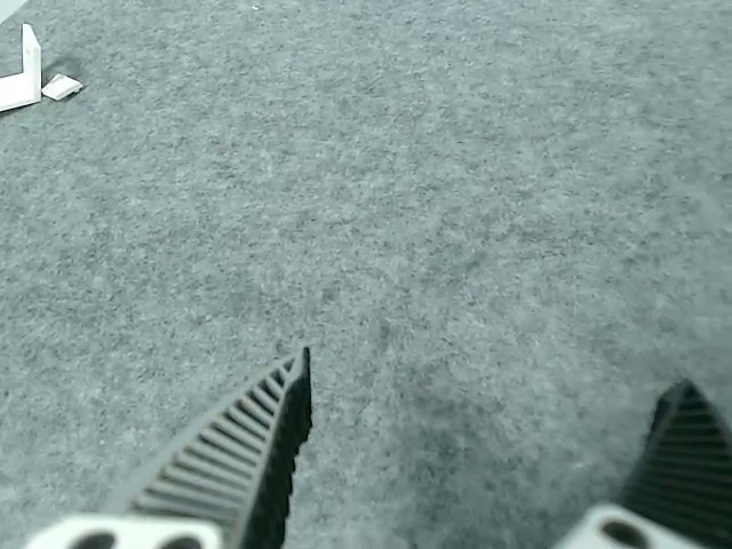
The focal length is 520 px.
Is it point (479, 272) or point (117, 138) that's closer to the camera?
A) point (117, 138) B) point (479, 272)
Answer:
B
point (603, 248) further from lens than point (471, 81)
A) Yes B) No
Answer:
B
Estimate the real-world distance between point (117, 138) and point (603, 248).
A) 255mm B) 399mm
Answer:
A
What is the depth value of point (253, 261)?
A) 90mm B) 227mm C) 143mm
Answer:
B
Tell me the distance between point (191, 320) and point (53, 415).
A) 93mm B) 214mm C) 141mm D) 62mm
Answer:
D
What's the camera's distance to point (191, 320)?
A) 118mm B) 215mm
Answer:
B
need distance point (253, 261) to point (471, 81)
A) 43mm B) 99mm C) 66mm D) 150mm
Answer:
D
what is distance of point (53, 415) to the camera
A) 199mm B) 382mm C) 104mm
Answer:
A
